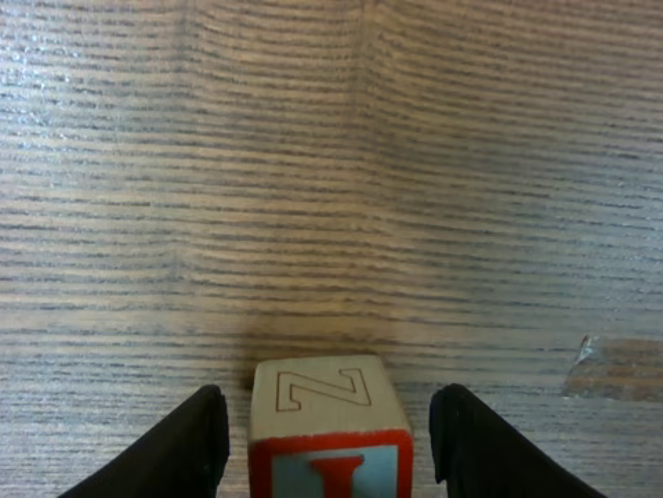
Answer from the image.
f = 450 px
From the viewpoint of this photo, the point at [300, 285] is 105 mm away.
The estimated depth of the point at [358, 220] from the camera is 104 mm.
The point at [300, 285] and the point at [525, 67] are 72 mm apart.
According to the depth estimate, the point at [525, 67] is 101 mm from the camera.
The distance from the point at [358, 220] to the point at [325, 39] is 40 mm.
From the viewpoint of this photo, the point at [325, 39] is 96 mm away.
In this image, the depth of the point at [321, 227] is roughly 103 mm.
